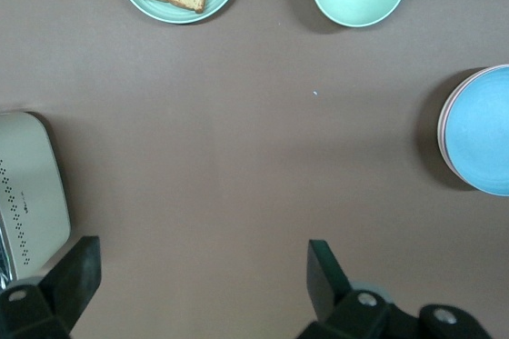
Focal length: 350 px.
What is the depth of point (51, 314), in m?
0.098
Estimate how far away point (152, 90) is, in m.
0.587
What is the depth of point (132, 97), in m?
0.590
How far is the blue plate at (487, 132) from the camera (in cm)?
55.1
